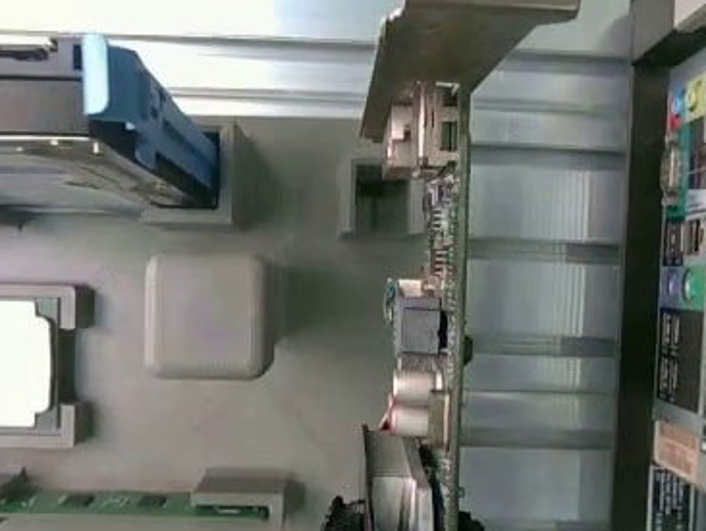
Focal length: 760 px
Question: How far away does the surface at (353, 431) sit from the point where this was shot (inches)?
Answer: 12.4

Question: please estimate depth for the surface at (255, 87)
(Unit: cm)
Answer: 32.3

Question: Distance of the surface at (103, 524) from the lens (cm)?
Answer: 31.0

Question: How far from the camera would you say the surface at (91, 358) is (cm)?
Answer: 31.3

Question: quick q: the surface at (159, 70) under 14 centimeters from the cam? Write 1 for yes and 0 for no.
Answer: 0

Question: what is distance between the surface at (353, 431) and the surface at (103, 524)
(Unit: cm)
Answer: 11.1

